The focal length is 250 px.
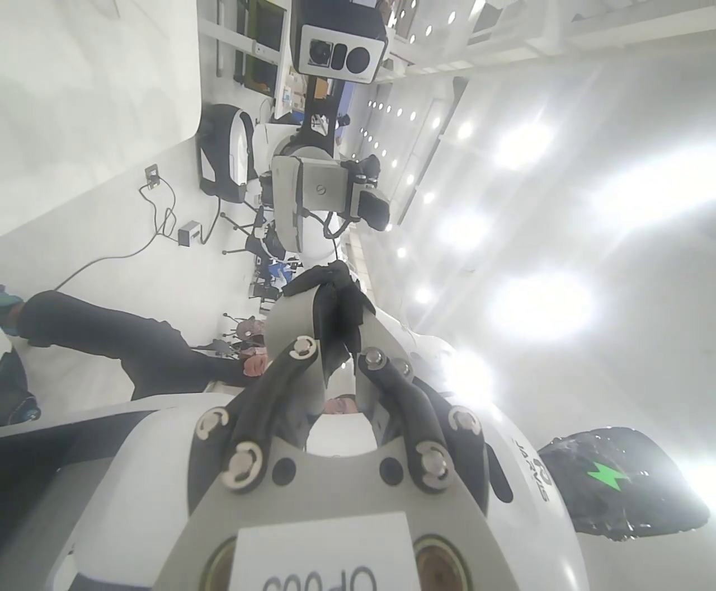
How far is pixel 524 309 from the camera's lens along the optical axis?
4127mm

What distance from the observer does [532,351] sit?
3976 mm

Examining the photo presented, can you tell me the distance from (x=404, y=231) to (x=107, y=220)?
6026mm

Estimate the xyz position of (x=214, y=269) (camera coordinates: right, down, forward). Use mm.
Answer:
(-1428, -266, 2737)

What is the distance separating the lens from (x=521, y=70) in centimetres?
426.2

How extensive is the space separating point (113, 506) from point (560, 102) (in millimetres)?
5972

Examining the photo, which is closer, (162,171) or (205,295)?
(162,171)

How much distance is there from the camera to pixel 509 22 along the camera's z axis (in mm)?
4006

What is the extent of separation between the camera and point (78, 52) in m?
0.203

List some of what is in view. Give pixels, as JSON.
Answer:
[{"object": "black tie", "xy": [322, 277]}]

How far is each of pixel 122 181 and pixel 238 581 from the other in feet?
5.511

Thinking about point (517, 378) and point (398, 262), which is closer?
point (517, 378)

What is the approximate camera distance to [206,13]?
1.581 m

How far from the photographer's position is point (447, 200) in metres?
5.366

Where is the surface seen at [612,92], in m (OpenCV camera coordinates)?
(3.718, -2.791, 3.450)

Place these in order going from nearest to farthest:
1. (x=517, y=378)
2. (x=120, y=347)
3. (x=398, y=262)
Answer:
(x=120, y=347), (x=517, y=378), (x=398, y=262)

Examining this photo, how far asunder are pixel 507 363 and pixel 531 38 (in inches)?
201.72

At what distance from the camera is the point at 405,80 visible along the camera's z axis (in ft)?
19.004
